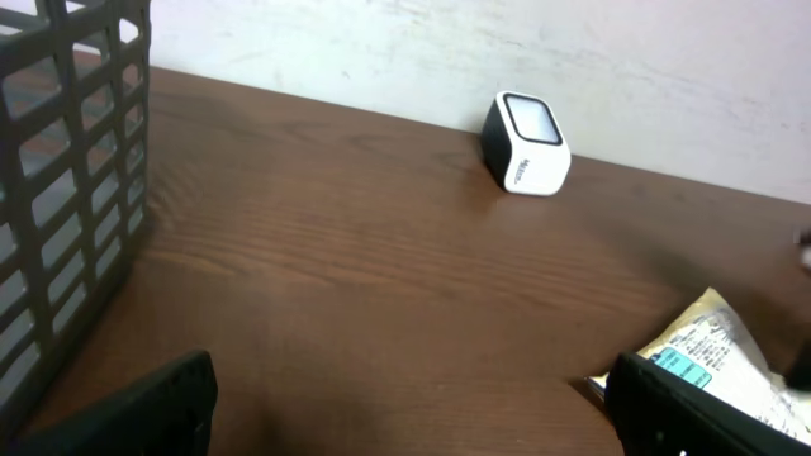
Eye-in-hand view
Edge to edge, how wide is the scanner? 11.0 centimetres, roughly.
